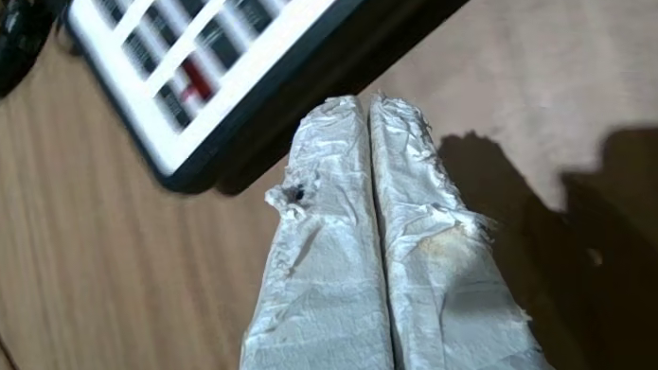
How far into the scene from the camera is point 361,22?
158 millimetres

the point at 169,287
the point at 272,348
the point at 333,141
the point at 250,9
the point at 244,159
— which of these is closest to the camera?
the point at 272,348

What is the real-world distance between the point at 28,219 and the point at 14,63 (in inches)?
2.68

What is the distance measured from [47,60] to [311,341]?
8.94 inches

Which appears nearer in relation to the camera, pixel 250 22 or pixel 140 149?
pixel 250 22

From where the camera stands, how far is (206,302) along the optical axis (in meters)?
0.230

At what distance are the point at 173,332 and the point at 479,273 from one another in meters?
0.179

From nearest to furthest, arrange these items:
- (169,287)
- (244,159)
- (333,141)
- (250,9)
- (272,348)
1. (272,348)
2. (333,141)
3. (250,9)
4. (244,159)
5. (169,287)

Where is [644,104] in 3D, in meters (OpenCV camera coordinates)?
(0.086, -0.022, 0.168)

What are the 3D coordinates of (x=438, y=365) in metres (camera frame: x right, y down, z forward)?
(0.013, 0.021, 0.072)

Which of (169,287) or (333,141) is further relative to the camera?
(169,287)

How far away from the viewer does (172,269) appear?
0.235 metres

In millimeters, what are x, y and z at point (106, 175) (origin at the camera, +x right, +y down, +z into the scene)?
(-91, -4, 245)

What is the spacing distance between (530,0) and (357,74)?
0.057m

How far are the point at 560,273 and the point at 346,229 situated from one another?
0.114 metres

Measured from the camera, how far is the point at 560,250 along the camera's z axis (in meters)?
0.179

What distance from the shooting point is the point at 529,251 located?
183mm

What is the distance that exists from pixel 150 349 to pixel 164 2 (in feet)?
0.446

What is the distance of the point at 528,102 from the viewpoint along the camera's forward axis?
0.179 metres

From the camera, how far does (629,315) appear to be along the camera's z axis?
17.3 cm

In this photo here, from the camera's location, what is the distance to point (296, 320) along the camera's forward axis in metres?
0.077

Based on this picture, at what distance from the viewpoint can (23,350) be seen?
26.9cm

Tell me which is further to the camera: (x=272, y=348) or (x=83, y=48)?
(x=83, y=48)
